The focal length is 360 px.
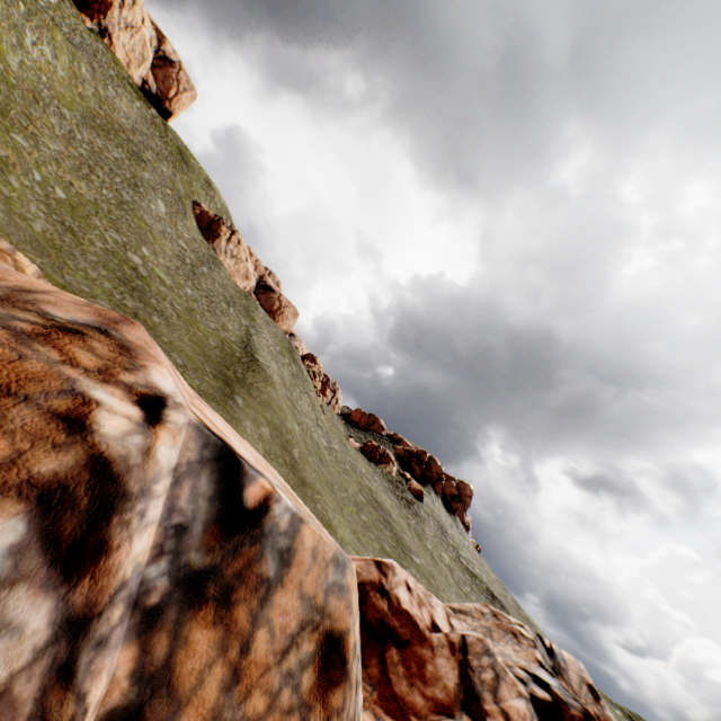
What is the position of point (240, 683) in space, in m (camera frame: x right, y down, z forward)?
(-1.06, 2.85, 3.18)

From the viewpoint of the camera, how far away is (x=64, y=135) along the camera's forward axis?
97.2ft

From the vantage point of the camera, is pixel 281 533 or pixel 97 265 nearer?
pixel 281 533

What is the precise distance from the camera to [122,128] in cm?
4503

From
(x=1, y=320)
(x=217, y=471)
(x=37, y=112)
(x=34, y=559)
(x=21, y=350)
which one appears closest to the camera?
(x=34, y=559)

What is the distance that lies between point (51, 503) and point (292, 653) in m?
2.94

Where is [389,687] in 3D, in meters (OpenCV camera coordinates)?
(0.71, 8.08, 8.90)

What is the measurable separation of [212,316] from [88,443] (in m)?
34.6

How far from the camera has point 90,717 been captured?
2.31 m

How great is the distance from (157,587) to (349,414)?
237ft

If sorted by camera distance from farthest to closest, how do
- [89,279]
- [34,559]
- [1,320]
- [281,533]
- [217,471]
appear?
[89,279]
[281,533]
[217,471]
[1,320]
[34,559]

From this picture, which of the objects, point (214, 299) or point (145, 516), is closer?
point (145, 516)

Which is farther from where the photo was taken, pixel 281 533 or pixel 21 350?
pixel 281 533

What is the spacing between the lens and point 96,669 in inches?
93.4

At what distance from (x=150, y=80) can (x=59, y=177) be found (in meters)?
56.1

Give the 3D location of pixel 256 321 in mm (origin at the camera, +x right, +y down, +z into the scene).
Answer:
(-13776, -5138, 47656)

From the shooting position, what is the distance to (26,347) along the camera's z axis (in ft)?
8.63

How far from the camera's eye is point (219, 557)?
10.9ft

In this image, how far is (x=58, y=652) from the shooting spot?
210 centimetres

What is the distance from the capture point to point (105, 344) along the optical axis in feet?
11.1

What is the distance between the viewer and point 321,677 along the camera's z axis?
386 cm

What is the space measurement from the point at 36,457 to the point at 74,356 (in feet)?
3.59

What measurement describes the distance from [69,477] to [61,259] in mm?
23058
